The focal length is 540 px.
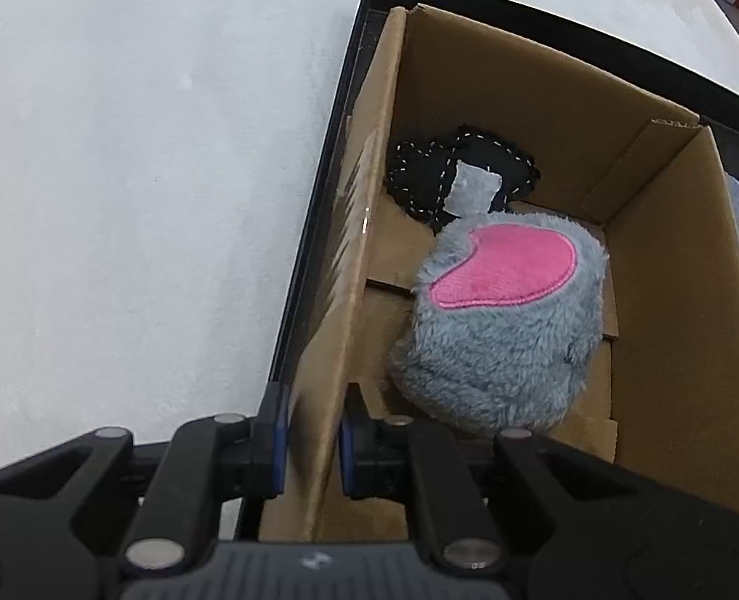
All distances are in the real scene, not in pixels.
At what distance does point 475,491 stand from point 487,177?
177mm

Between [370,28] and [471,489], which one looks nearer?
[471,489]

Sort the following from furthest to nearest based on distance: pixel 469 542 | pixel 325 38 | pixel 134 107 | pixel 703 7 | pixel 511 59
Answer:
1. pixel 703 7
2. pixel 325 38
3. pixel 134 107
4. pixel 511 59
5. pixel 469 542

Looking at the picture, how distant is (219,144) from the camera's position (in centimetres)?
27.0

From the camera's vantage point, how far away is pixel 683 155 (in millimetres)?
215

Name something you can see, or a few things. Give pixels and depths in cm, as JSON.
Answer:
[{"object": "white bed cover", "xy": [27, 144], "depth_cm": 24.9}, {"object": "grey plush toy", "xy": [501, 335], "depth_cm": 16.4}, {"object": "open cardboard box", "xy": [675, 292], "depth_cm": 21.0}]

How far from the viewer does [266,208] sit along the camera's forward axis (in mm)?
259

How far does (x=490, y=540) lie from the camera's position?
0.07 metres

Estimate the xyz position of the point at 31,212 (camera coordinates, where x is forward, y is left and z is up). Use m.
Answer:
(0.234, 0.171, 0.043)

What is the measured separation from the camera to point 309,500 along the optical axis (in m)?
0.11

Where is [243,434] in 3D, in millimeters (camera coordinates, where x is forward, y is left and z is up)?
(104, 25, -27)

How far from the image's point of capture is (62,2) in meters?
0.30

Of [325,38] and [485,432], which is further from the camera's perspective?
[325,38]

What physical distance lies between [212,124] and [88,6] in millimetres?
156

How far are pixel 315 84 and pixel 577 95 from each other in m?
0.16

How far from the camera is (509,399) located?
0.547 feet

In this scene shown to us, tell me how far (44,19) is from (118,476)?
0.36 m

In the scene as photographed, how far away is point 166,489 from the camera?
0.07 m
